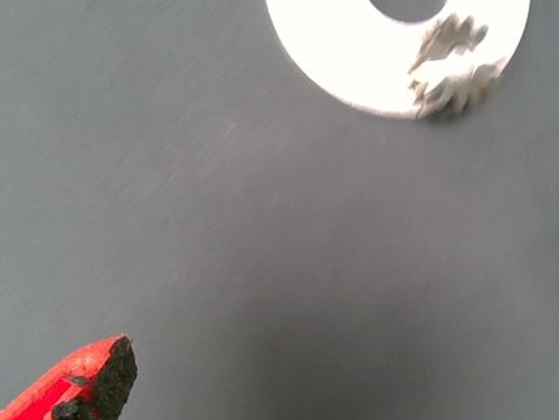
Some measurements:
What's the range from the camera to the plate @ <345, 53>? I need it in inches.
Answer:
10.0 inches
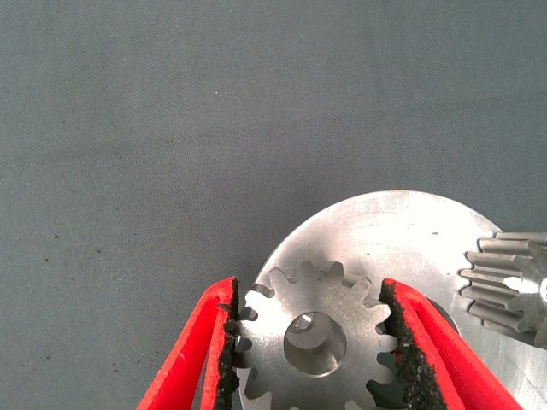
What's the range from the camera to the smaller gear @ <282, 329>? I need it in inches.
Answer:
3.1 inches
